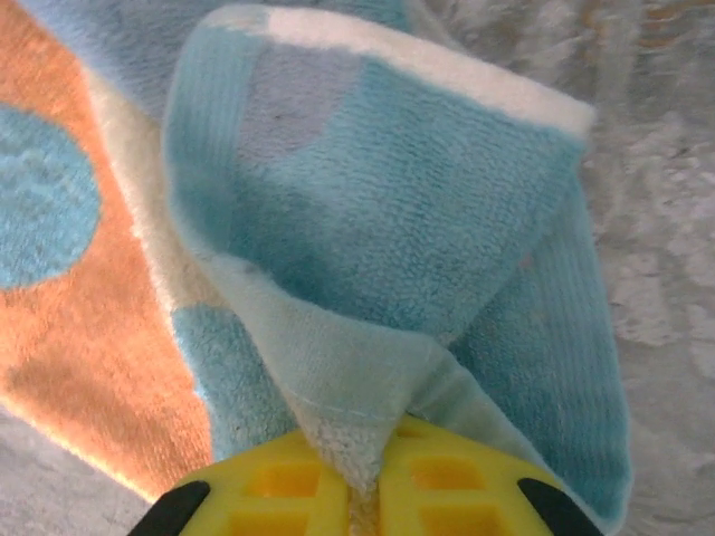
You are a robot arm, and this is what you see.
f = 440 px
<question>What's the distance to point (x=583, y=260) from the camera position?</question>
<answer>Estimated at 9.5cm.</answer>
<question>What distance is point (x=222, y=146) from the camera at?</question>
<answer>10.1cm from the camera.</answer>
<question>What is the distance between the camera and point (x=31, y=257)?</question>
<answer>Point (x=31, y=257) sits about 11.9cm away.</answer>
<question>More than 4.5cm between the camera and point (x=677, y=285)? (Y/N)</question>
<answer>Y</answer>
